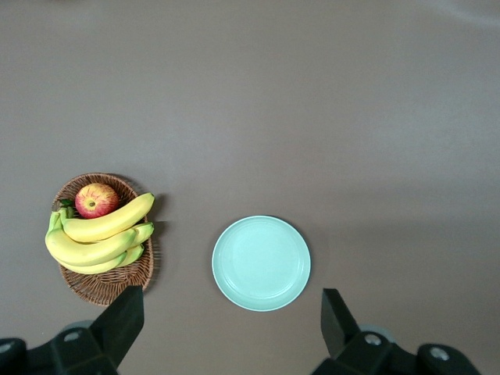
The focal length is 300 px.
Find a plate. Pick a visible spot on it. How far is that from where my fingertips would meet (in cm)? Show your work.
Where the fingertips would meet: at (233, 305), depth ≈ 16.4 cm
Plate: at (261, 262), depth ≈ 62.8 cm
Ahead = object depth - fingertip depth = 62.8 - 16.4 = 46.4 cm
Right of the fingertips ≈ 2.9 cm
Down from the fingertips ≈ 8.7 cm
Straight-line distance = sqrt(ahead^2 + right^2 + down^2) = sqrt(46.4^2 + 2.9^2 + 8.7^2) = 47.3 cm
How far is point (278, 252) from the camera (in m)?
0.62
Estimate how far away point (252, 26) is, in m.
0.59
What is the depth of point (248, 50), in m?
0.60
